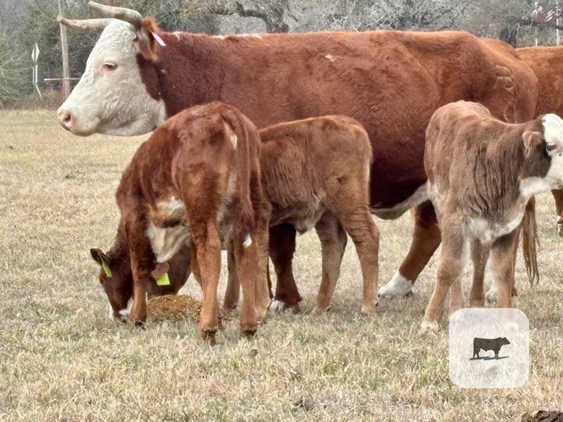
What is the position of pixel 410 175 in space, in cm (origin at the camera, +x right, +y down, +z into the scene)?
(97, -27, 756)

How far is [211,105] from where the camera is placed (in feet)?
19.6

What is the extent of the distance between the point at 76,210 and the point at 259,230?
6592 mm

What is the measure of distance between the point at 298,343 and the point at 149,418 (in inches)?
60.3

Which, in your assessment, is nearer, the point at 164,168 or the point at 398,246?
the point at 164,168

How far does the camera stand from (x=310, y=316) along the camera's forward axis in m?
6.73

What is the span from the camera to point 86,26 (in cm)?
733

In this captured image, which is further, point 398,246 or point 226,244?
point 398,246

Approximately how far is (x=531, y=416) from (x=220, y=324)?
104 inches

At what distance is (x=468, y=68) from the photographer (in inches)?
299

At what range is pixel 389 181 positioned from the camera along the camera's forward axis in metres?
7.57

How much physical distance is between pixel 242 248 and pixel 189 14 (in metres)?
32.0

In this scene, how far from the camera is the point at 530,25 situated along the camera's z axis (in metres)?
37.7

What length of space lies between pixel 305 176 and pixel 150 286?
54.8 inches

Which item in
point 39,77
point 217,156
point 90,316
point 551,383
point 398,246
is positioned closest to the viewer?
point 551,383

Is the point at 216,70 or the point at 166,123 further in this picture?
the point at 216,70

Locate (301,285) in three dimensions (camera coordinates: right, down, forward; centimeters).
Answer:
(17, 64, 859)

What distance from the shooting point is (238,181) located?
18.9ft

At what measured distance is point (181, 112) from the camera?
6.05 metres

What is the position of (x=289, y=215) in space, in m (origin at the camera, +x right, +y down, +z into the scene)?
(0.05, 0.03, 6.92)

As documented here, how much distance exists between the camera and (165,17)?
39.8m

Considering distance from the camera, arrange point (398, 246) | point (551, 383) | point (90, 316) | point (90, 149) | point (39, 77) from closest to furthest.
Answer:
point (551, 383) < point (90, 316) < point (398, 246) < point (90, 149) < point (39, 77)

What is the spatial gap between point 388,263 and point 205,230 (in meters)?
4.27
